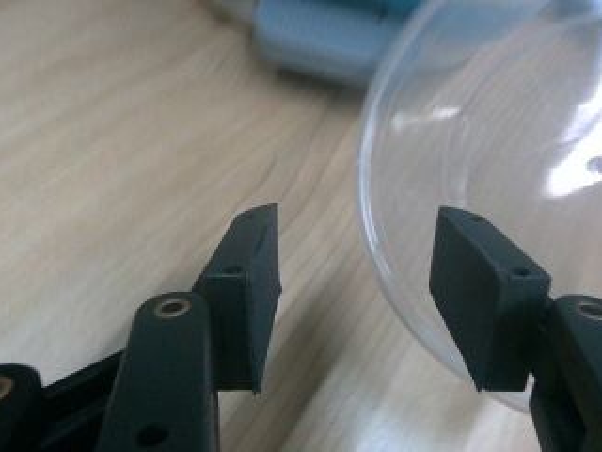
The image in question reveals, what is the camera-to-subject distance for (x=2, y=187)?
0.465ft

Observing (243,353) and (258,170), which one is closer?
(243,353)

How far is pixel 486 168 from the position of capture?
172mm

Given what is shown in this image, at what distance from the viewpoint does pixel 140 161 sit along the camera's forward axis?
153mm

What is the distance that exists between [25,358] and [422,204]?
5.60 inches

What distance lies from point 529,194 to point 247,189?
4.64 inches

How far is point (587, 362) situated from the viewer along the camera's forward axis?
0.184 feet

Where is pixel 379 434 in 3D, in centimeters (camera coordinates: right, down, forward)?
(2.4, 6.3, 12.3)

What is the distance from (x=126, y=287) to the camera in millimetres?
132

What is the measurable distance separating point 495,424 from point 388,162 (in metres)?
0.10

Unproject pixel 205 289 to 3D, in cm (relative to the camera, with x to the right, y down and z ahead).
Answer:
(-1.7, 1.2, 7.6)

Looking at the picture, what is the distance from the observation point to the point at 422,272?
0.15m

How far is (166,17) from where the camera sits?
188 mm

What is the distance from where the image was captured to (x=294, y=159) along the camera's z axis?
0.536ft

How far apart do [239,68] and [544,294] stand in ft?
0.50

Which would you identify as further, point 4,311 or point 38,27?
point 38,27
